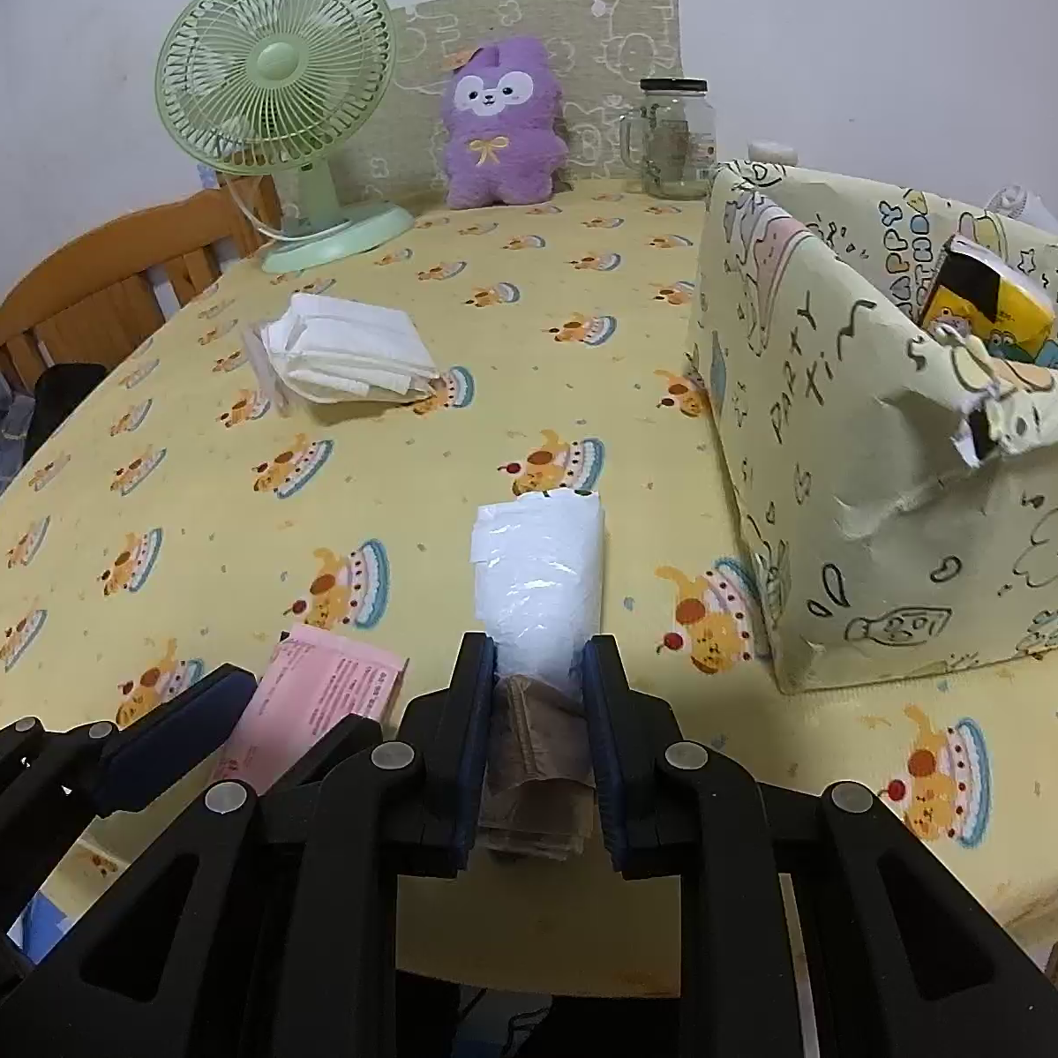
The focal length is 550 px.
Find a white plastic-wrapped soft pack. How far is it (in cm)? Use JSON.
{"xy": [539, 545], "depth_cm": 13.7}
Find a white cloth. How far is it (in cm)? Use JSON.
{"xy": [333, 347], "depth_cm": 21.3}
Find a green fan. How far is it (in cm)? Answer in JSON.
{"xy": [259, 108], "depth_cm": 31.0}
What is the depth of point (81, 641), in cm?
16.0
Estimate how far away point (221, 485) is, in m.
0.219
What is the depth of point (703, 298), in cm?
19.0
